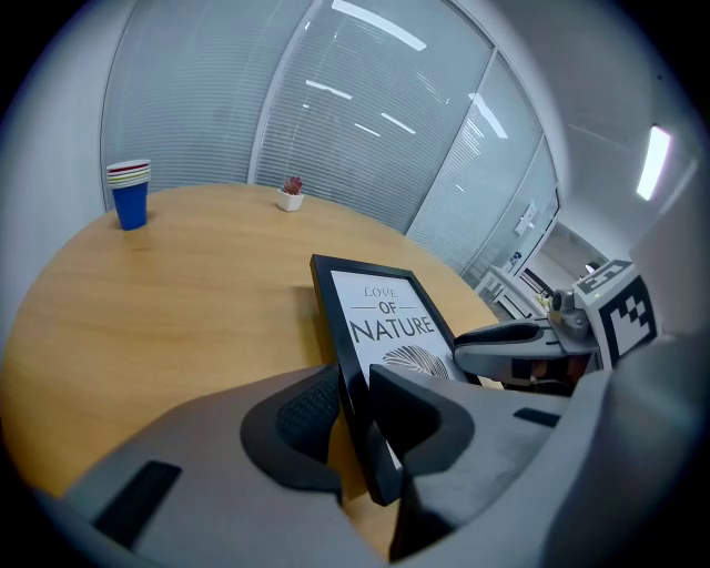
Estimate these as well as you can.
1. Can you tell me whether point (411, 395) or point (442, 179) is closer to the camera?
I'd say point (411, 395).
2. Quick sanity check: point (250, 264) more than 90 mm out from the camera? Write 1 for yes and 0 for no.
1
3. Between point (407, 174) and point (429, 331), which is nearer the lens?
It's point (429, 331).
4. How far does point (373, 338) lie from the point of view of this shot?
Close to 137 mm.
